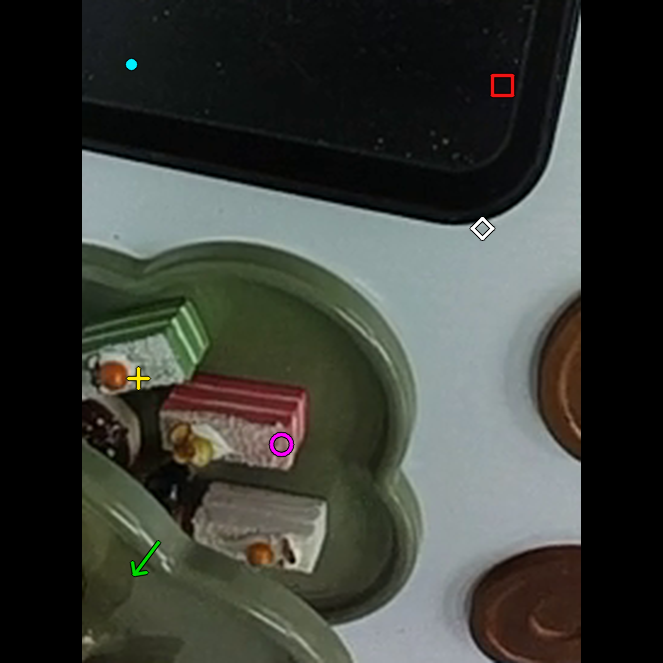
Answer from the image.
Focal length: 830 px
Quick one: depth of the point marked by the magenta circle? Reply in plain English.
392 millimetres from the camera.
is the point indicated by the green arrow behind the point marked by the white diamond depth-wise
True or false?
False.
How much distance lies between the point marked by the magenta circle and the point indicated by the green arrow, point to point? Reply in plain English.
Roughly 107 millimetres.
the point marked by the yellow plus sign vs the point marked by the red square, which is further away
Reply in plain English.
That's the point marked by the yellow plus sign.
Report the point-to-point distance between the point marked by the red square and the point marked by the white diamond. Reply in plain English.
About 64 millimetres, straight-line.
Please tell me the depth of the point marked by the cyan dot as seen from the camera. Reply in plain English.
Roughly 347 millimetres from the viewpoint.
